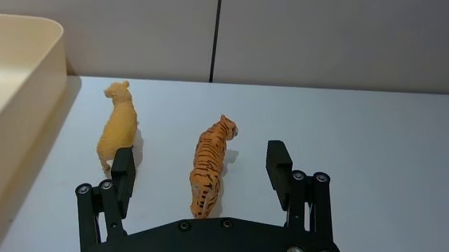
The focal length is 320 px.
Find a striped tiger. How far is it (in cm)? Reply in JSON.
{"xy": [207, 163], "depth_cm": 24.6}
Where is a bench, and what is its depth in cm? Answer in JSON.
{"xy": [353, 135], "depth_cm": 36.9}
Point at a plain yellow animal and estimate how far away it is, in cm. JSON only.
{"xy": [120, 123], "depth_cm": 27.8}
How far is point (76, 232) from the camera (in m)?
0.246
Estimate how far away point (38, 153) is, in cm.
30.7
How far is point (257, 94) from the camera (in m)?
0.426
